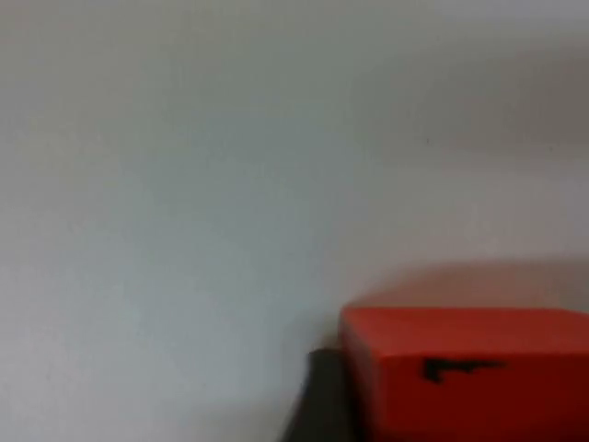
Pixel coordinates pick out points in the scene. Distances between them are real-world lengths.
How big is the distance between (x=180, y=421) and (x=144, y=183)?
0.052 meters

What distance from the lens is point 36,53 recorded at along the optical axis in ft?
0.390

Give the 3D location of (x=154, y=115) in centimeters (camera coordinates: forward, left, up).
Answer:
(12.0, 3.0, 2.6)

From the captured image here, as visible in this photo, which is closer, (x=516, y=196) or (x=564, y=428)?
(x=564, y=428)

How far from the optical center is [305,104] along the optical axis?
0.121 meters

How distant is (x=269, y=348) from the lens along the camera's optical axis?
122 mm

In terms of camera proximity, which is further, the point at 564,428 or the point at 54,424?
the point at 54,424

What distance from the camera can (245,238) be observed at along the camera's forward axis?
0.121 meters

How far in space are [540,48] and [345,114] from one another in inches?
1.75

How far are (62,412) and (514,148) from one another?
11.2cm

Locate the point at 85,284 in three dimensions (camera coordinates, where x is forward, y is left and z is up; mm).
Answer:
(120, 44, -10)

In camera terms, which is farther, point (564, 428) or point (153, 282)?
point (153, 282)

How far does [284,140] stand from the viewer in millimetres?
121

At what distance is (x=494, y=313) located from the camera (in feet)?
0.380

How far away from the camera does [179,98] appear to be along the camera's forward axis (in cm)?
12.0

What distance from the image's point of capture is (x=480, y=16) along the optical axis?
12.1 centimetres

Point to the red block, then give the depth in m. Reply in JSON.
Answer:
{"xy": [465, 374], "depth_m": 0.082}

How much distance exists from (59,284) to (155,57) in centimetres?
5.2
